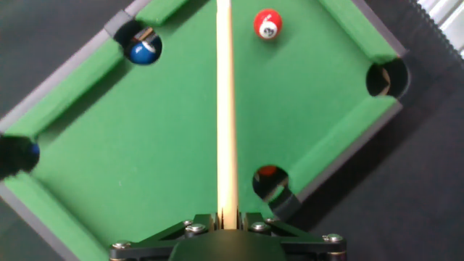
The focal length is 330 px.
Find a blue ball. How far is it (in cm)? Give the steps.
Position in the image: (143, 54)
Edges: (130, 52), (156, 52)
Span in the image = 156 - 130 = 26 px
Physical span ~ 2.3 cm
Distance = focal length * physical span / span in the image = 330 * 2.3 / 26 = 29.2 cm
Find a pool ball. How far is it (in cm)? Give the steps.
Position in the image: (268, 19)
Edges: (255, 21), (281, 27)
Span in the image = sqrt((281 - 255)**2 + (27 - 21)**2) = 27 px
Physical span ~ 2.5 cm
Distance = focal length * physical span / span in the image = 330 * 2.5 / 27 = 30.6 cm
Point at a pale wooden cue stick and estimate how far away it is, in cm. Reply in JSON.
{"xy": [228, 180], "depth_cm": 17.8}
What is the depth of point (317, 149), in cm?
31.0
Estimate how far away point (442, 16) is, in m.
0.38
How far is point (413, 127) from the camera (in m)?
0.38
